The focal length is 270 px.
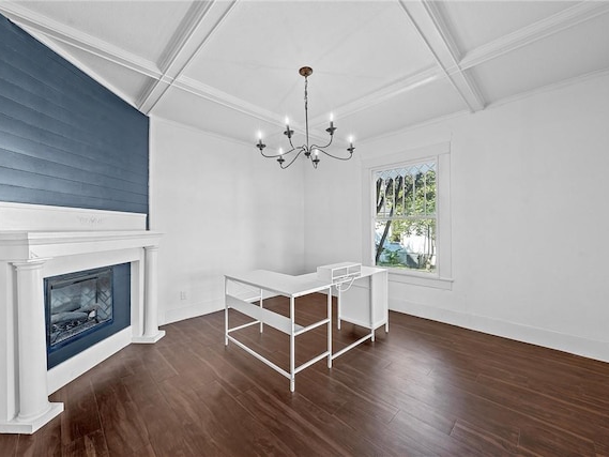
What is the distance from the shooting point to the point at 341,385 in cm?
217

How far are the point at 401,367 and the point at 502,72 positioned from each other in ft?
9.37

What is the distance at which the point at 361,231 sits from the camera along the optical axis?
14.7 feet

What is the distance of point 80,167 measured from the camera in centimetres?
230

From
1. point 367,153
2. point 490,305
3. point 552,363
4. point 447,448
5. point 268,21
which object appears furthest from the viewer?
point 367,153

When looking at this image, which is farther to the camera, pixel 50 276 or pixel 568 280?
pixel 568 280

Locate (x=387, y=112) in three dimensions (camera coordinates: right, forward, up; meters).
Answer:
(1.03, 3.38, 1.43)

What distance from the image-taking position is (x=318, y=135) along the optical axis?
4.04 metres

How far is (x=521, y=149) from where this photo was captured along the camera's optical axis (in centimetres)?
300

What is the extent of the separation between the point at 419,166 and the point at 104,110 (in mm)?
3808

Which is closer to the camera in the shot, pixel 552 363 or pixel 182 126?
pixel 552 363

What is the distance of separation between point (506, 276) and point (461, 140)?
1.69m

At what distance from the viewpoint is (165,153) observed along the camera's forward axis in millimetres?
3431

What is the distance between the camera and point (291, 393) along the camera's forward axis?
2064 millimetres

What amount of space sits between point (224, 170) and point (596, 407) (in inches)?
176

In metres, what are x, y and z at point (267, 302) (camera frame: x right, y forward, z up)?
(-0.63, 4.44, -1.22)

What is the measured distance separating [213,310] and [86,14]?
342 centimetres

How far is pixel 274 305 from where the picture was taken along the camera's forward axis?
4266 millimetres

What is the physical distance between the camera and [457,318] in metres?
3.45

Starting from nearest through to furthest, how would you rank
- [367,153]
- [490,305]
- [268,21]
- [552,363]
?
[268,21]
[552,363]
[490,305]
[367,153]

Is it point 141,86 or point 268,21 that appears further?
point 141,86

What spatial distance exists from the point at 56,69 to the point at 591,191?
4792 mm

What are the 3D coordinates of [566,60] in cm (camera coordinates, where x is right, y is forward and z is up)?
(223, 238, 144)
